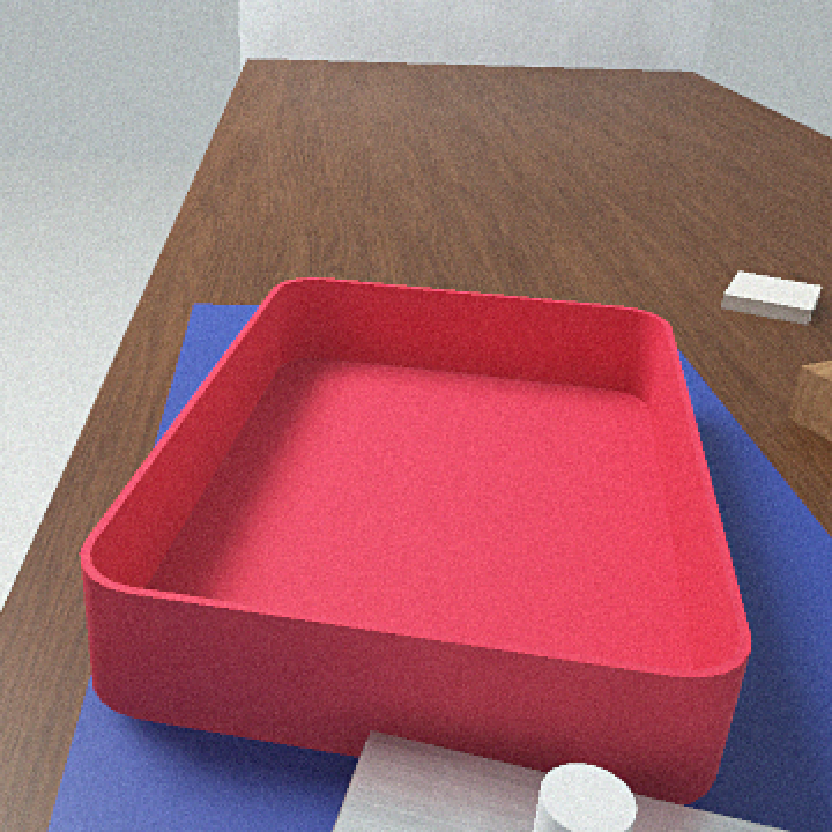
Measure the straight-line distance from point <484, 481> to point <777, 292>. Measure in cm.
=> 32.5 cm
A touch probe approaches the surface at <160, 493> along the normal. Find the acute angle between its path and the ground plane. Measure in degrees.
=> 0°
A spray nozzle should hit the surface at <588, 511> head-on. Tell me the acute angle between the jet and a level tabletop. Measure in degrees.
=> 90°
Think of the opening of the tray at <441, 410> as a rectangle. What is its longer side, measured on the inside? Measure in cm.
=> 27.5 cm
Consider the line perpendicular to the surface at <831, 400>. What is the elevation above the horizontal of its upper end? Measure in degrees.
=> 0°
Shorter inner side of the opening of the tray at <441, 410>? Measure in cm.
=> 19.0 cm
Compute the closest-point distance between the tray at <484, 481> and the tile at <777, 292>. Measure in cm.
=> 16.7 cm
